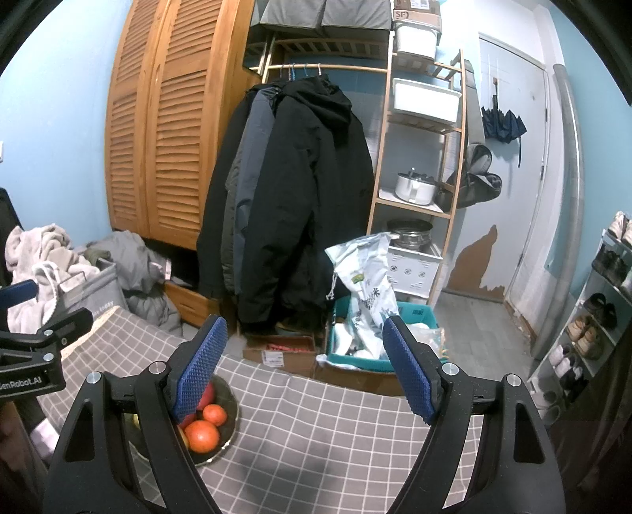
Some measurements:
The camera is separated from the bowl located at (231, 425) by 0.340m.
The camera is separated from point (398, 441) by 0.354m.
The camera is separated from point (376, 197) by 0.781m.
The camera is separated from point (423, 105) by 0.588m.
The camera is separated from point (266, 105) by 0.620m.
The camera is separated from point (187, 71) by 0.594m.
